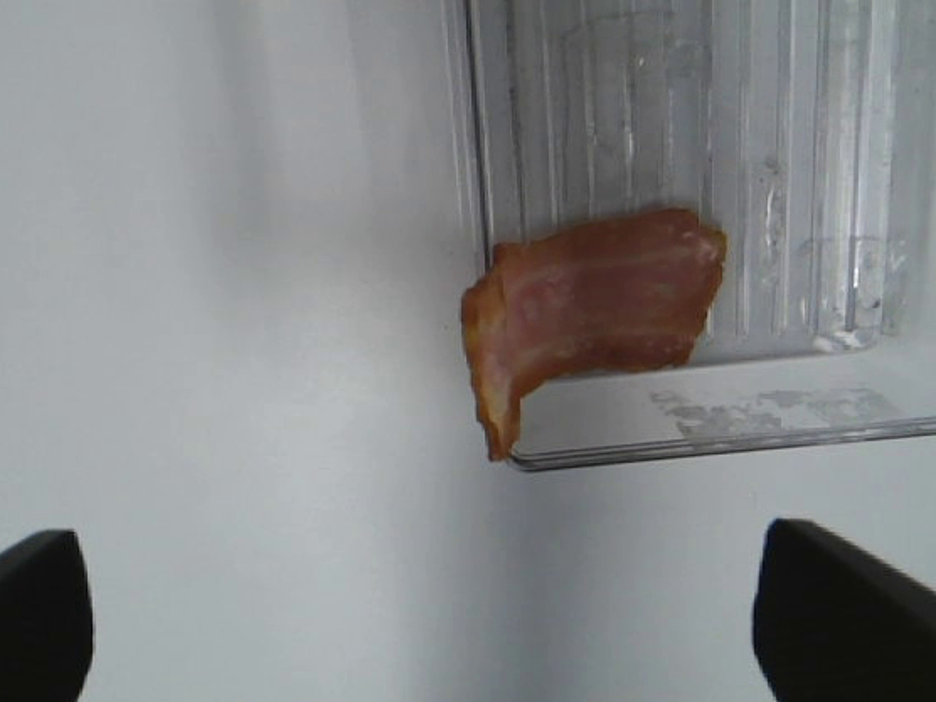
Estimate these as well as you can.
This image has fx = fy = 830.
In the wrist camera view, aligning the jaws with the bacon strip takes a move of 5.9 cm right and 0.4 cm up.
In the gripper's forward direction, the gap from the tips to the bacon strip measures 13.9 cm.
